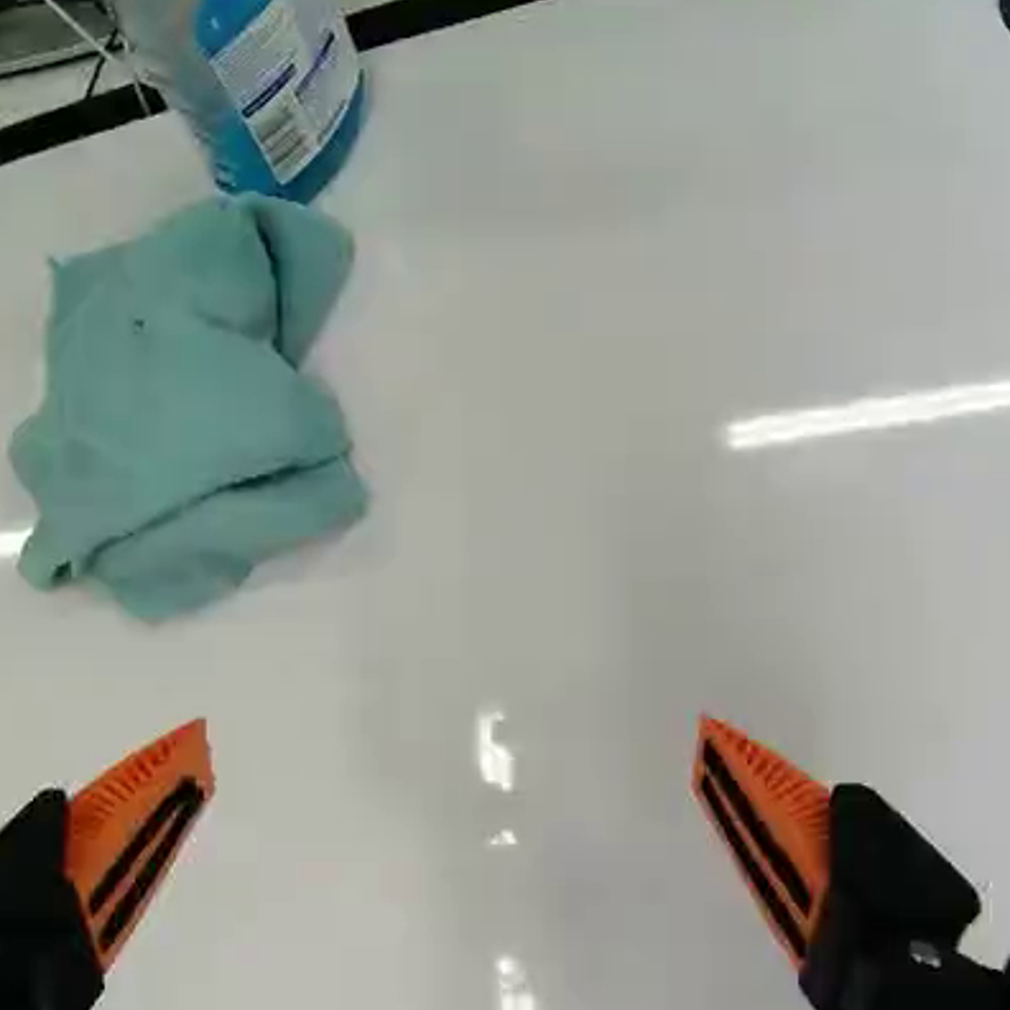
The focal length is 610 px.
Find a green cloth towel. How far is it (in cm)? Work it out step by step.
Location: (179, 455)
Opposite edges: (173, 217), (196, 606)
Size in the image = sqrt((196 - 173)^2 + (606 - 217)^2) = 390 px
Real size: about 20.9 cm
Depth = focal length * real size / size in the image = 610 * 20.9 / 390 = 32.7 cm
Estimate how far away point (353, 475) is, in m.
0.33
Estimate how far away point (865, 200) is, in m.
0.31
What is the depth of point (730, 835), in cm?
15.6
